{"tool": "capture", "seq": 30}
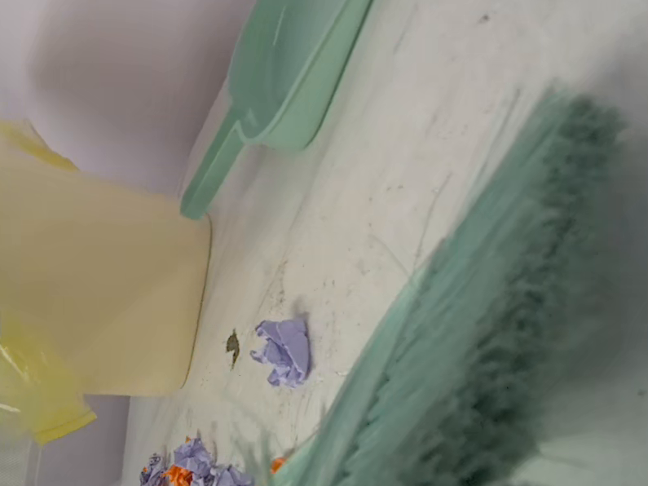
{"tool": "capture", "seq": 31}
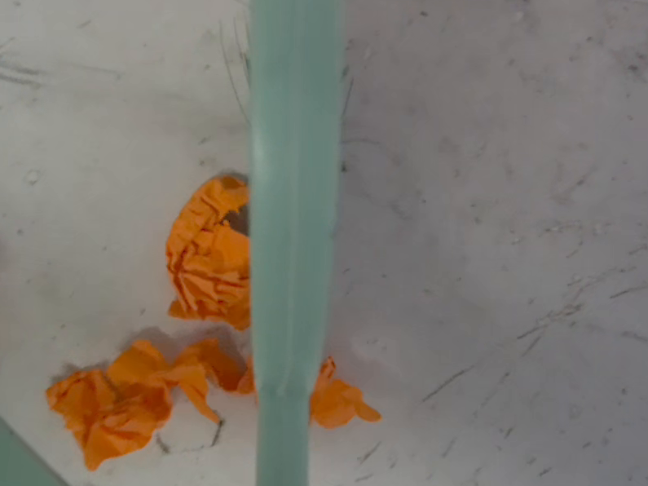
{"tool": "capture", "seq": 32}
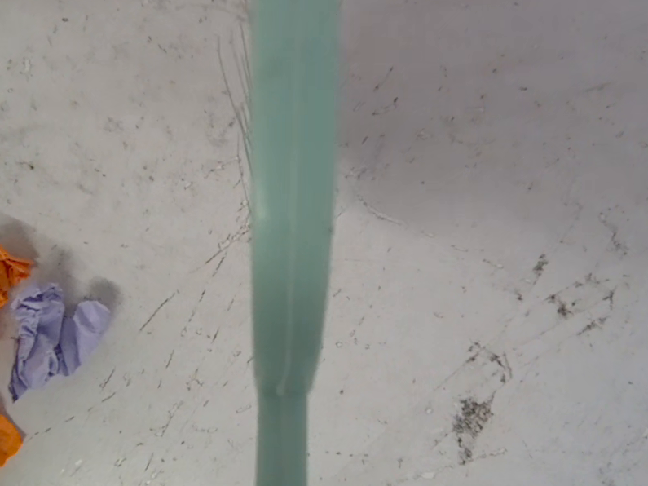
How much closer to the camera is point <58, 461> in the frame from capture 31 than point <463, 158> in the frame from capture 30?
4.3 cm.
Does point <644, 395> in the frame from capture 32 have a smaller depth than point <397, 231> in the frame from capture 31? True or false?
False.
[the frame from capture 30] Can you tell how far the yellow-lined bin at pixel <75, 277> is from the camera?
43.7 cm.
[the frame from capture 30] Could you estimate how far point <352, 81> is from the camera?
29.1 cm.
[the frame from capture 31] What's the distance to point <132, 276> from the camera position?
16.4 cm.
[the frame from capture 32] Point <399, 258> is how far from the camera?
23.7 cm.
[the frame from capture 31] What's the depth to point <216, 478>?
16.4 cm.
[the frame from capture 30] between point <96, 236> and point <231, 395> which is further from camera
Point <96, 236>.
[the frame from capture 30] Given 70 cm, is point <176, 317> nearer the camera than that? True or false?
True.
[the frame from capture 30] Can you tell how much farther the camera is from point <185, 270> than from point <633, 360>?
35.4 cm.
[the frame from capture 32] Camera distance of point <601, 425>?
25.4 cm.
